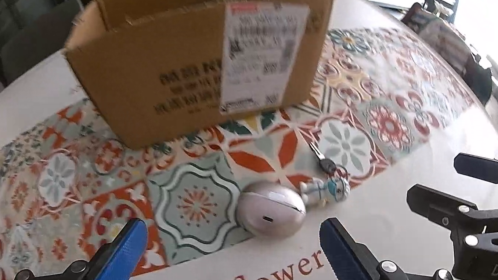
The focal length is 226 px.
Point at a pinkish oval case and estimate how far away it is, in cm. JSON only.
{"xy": [271, 209], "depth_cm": 18.5}
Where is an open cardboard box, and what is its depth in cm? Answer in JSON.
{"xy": [199, 56], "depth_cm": 17.2}
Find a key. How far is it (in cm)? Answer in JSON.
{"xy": [324, 160], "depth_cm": 23.3}
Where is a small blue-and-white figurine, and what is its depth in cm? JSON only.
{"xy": [329, 189], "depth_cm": 19.7}
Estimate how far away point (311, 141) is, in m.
0.251
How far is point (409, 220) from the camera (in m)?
0.195
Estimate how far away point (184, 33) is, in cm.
15.0
